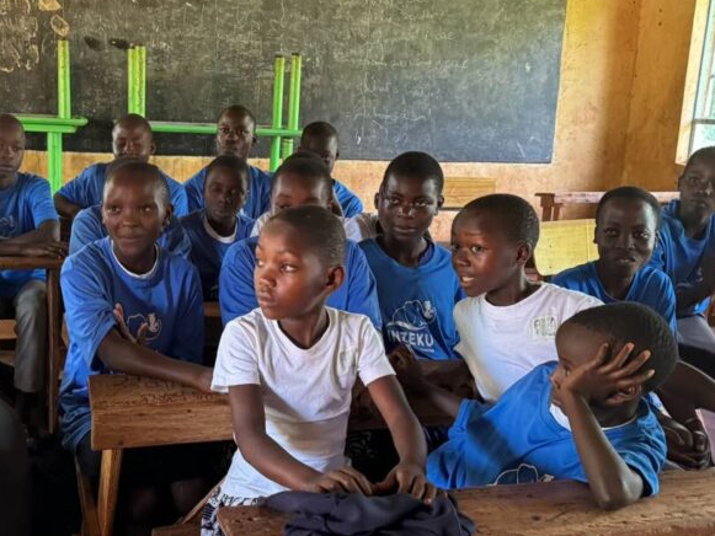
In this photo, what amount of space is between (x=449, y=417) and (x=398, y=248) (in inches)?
26.6

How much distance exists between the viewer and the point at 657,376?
1.48m

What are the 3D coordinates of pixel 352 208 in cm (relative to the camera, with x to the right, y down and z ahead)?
(-3, -26, 362)

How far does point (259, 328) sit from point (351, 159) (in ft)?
17.7

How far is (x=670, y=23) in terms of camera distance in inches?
288

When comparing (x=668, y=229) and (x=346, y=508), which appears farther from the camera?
(x=668, y=229)

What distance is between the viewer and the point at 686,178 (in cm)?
327

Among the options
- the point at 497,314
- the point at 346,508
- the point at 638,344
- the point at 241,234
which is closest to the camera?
the point at 346,508

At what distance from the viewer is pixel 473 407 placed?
67.6 inches

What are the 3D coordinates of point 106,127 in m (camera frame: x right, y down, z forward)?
(-1.88, -1.06, 6.00)

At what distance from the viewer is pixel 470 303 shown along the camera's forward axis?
1.94 meters

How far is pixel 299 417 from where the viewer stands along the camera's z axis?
5.00 ft

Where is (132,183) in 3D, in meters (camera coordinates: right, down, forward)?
(-0.56, -0.21, 2.02)

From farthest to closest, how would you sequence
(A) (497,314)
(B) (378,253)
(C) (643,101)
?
(C) (643,101) → (B) (378,253) → (A) (497,314)

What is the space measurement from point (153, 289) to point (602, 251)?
4.08 ft

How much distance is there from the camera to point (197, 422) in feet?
5.31

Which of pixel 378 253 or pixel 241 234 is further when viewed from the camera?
pixel 241 234

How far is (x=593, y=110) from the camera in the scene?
7600 mm

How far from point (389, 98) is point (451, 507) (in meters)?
5.84

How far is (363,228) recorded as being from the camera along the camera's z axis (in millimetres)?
2699

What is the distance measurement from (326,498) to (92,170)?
3.03 m

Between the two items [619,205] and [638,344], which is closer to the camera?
[638,344]

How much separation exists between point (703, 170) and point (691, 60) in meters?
4.37
